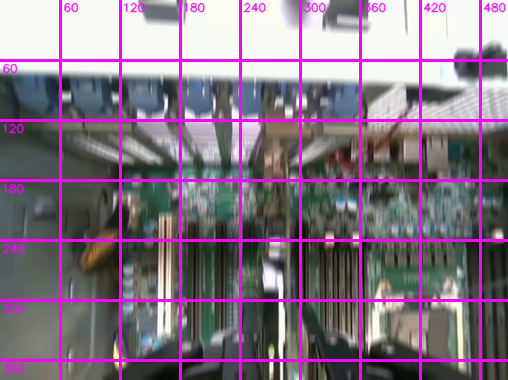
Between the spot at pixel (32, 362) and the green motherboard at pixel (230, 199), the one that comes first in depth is the spot at pixel (32, 362).
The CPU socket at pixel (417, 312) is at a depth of 10 inches.
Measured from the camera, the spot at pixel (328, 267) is 10 inches away.
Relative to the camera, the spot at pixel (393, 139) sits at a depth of 9 inches.
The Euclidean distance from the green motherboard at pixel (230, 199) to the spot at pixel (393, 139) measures 5 inches.
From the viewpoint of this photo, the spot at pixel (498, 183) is 10 inches away.
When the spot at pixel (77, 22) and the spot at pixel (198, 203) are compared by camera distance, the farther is the spot at pixel (198, 203).
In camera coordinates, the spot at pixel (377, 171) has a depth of 10 inches.
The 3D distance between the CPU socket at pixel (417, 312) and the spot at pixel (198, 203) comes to 8 inches.
